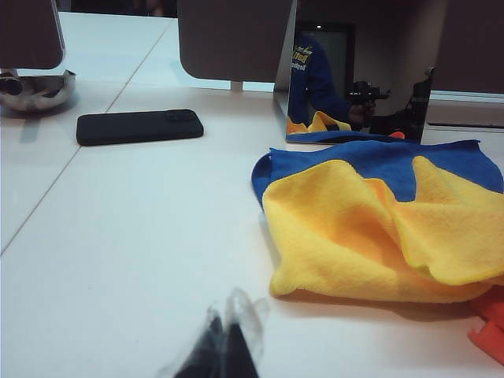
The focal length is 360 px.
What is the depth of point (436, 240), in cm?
27.0
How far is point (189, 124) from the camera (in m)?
0.505
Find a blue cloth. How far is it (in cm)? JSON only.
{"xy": [375, 159], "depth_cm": 45.0}
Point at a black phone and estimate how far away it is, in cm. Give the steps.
Pixel: (140, 126)
Edges: (77, 130), (201, 123)
Size in the image = √((201 − 77)² + (130 − 123)²) = 124 px
Real size ≈ 16.0 cm
Distance from the camera = focal length × real size / size in the image = 360 × 16.0 / 124 = 46.5 cm
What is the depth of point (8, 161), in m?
0.407
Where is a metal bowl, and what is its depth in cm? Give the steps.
Pixel: (24, 94)
Edges: (37, 76), (38, 111)
Size in the image = √((38 − 37)² + (111 − 76)²) = 35 px
Real size ≈ 5.0 cm
Distance from the camera = focal length × real size / size in the image = 360 × 5.0 / 35 = 51.4 cm
